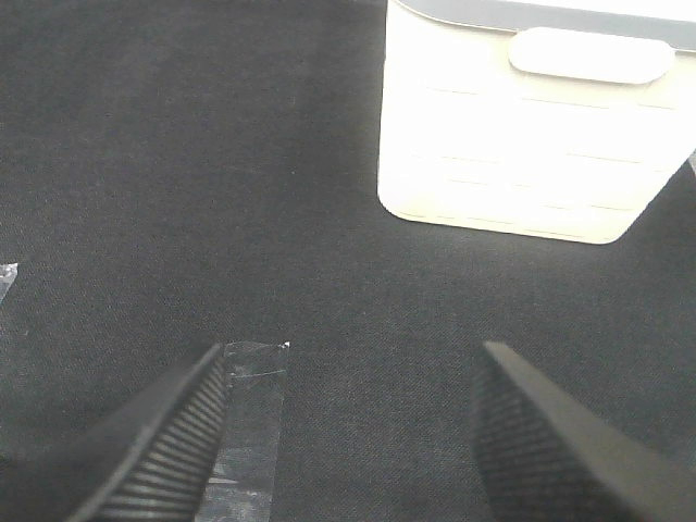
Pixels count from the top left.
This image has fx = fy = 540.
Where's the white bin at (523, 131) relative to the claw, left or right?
right
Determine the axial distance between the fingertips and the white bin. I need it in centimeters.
27.1
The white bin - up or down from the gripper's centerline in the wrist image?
up
